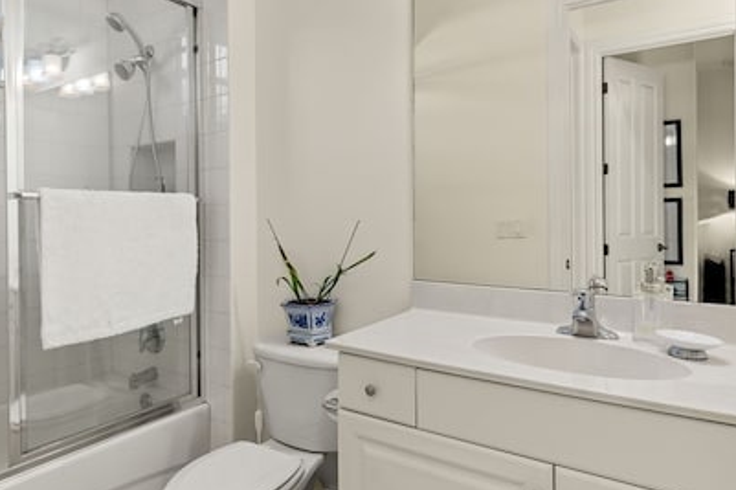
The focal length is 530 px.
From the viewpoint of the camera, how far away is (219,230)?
2.03 m

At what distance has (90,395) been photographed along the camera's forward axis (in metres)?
1.77

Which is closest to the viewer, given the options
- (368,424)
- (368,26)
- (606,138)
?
(368,424)

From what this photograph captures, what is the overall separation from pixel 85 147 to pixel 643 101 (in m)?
1.69

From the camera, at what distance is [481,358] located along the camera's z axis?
117 centimetres

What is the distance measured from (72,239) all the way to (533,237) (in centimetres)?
136

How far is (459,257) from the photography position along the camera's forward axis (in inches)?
65.7

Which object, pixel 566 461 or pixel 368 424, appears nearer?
pixel 566 461

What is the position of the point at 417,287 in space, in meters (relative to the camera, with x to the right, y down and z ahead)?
(0.15, 0.13, 1.74)

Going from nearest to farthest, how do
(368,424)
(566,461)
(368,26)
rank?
(566,461)
(368,424)
(368,26)

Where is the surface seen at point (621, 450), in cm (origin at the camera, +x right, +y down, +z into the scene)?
(42, 35, 96)

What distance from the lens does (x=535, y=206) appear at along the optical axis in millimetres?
1559

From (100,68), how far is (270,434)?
1.43m

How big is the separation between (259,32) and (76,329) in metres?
1.32

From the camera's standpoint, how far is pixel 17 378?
4.99 ft

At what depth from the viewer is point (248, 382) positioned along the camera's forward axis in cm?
210

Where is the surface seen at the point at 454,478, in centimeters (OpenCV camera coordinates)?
(17, 47, 112)

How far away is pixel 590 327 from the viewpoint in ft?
4.44

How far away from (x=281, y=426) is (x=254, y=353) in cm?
29

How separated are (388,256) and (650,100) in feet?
2.82

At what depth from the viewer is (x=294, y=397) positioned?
5.74 feet

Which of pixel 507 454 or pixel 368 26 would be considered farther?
pixel 368 26
